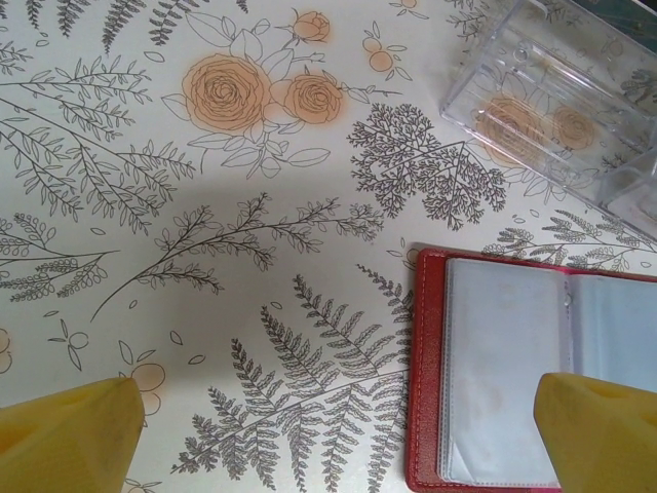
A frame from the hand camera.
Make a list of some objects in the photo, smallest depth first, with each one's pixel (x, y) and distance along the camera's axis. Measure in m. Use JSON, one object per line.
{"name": "red card holder", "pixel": [426, 365], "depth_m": 0.177}
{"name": "clear plastic organizer", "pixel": [552, 89], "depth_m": 0.224}

